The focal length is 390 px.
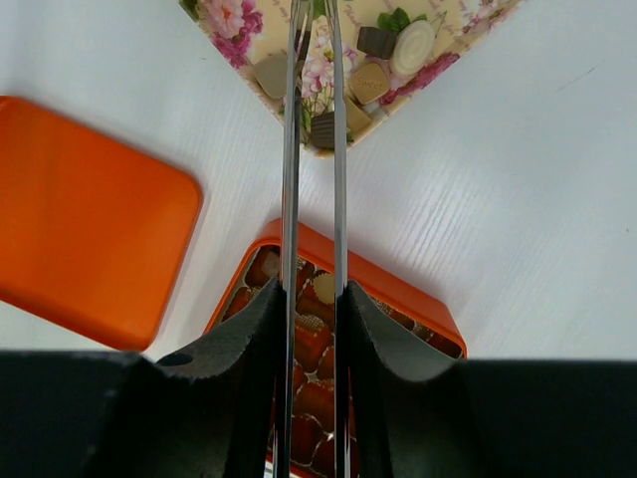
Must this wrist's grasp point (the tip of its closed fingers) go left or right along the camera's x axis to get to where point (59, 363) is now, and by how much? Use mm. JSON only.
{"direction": "left", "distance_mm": 20}

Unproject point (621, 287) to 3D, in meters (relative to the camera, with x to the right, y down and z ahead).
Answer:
(0.250, 0.040, 0.319)

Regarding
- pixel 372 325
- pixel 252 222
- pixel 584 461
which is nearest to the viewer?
pixel 584 461

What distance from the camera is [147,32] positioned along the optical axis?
0.286 m

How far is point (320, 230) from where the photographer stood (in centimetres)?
32.3

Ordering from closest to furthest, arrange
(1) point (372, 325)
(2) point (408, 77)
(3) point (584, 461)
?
1. (3) point (584, 461)
2. (1) point (372, 325)
3. (2) point (408, 77)

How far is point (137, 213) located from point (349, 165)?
18.4cm

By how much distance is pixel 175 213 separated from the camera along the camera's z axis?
1.076 ft

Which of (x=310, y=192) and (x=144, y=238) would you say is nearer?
(x=310, y=192)

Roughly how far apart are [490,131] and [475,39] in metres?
0.066

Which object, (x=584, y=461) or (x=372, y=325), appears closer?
(x=584, y=461)

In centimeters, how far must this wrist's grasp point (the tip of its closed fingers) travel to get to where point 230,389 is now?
9.3

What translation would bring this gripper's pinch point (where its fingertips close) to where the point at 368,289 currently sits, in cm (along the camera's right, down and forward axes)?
(3.7, 1.8, 12.9)

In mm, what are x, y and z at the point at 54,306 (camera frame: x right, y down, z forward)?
(-253, 64, 367)

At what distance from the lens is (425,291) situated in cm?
33.3

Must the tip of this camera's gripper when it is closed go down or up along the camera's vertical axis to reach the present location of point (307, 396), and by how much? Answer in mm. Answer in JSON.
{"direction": "down", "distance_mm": 114}

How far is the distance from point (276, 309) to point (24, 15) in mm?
329

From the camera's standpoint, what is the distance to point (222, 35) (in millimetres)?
277

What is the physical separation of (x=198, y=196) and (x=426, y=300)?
0.203m

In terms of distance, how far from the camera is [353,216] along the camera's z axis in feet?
1.042

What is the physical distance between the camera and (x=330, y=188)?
312 millimetres

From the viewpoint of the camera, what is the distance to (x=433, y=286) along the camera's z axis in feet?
1.086

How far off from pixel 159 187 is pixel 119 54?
103mm

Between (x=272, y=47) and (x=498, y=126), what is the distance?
0.577 ft

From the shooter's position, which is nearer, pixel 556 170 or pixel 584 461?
pixel 584 461

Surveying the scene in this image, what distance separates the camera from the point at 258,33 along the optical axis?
27.8 centimetres

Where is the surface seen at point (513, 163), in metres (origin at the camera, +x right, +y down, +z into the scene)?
(0.147, -0.057, 0.295)
